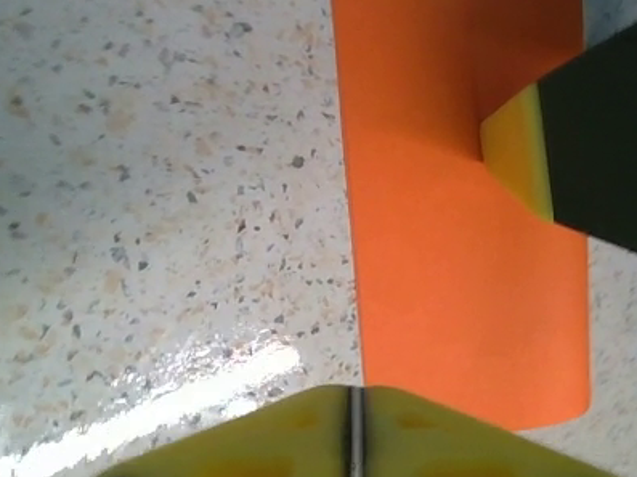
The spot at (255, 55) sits 153 mm from the camera.
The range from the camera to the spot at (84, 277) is 138 mm.
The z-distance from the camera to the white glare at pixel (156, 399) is 152 mm.
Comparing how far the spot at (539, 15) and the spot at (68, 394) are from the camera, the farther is the spot at (539, 15).
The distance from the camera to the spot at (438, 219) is 194 mm.
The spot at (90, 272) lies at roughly 138 mm from the camera.
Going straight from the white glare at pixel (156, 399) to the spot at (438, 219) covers 97 mm.
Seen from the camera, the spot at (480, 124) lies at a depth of 195 mm.
